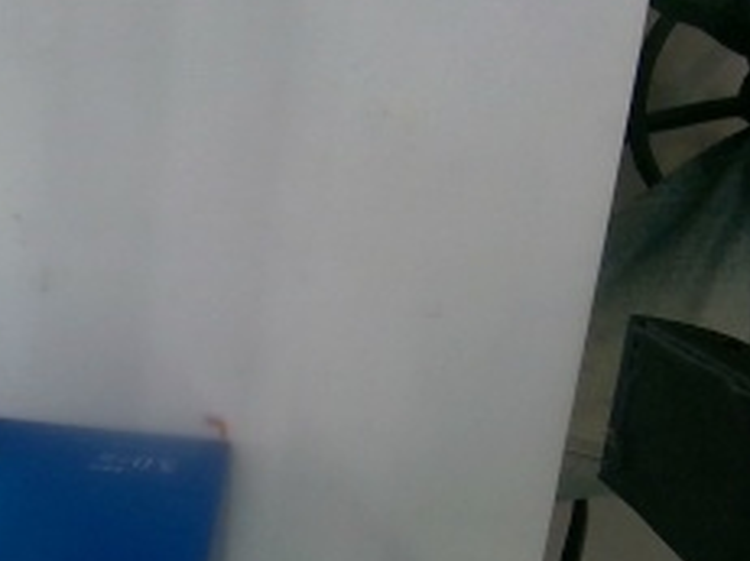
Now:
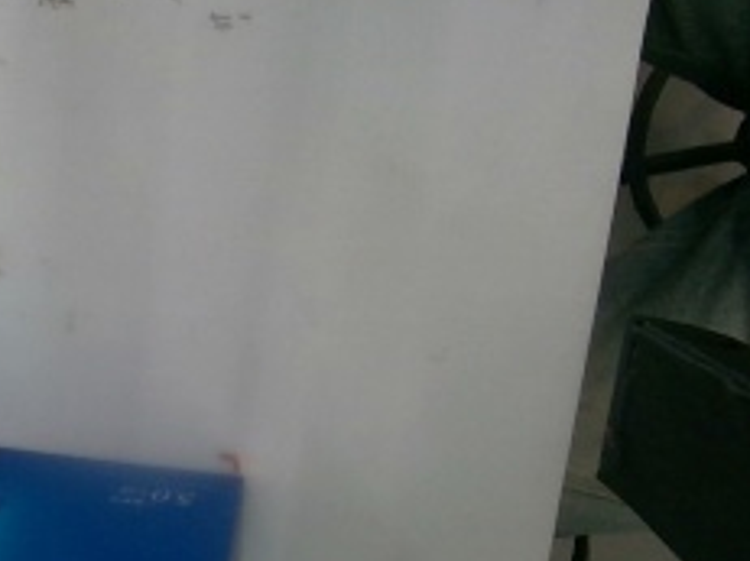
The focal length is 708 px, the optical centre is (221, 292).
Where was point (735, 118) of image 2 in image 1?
[739, 71]
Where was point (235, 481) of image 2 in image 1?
[221, 447]
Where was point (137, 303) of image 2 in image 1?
[116, 260]
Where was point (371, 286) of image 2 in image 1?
[363, 239]
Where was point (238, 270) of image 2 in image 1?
[222, 224]
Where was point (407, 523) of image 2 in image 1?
[402, 488]
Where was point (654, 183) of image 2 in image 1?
[654, 140]
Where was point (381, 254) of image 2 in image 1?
[374, 204]
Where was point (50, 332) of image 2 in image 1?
[24, 293]
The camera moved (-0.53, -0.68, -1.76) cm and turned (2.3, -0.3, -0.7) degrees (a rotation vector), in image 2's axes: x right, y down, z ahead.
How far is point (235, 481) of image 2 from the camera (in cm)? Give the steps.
In image 1: (221, 447)
Lens distortion: small
Without the rotation = (221, 447) rotated by (-2.3, 0.3, 0.7) degrees = (223, 477)
Disparity in x = 223 − 235 = -12 px
Pixels from centre = 223 − 221 = 2 px
Depth = (focal length × move right − pixels from centre × move ahead) / disparity = (708 × (-0.53) − 2 × (-1.76)) / (-12) = (-375.24 − (-3.52)) / (-12) = -371.72 / (-12) = 31.0 cm
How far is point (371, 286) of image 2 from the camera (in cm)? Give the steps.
In image 1: (363, 239)
Lens distortion: small
Without the rotation = (363, 239) rotated by (-2.3, 0.3, 0.7) degrees = (367, 269)
Disparity in y = 269 − 286 = -17 px
Pixels from centre = 269 − 292 = -23 px
Depth = (focal length × move down − pixels from centre × move ahead) / disparity = (708 × (-0.68) − (-23) × (-1.76)) / (-17) = (-481.44 − 40.48) / (-17) = -521.92 / (-17) = 30.7 cm
